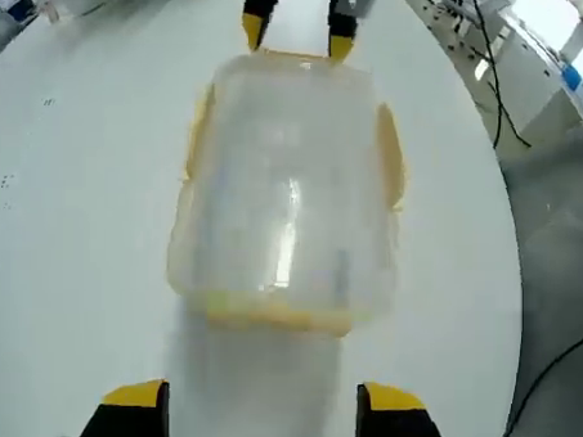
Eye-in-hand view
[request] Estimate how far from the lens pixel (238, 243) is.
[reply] ~19.1 cm
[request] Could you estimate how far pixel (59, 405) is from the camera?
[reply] ~11.6 cm
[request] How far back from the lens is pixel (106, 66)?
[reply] ~26.9 cm
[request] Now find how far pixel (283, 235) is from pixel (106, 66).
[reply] ~34.4 cm
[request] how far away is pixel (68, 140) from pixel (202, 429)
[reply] ~30.6 cm
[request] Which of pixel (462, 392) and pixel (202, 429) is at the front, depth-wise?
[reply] Pixel (202, 429)
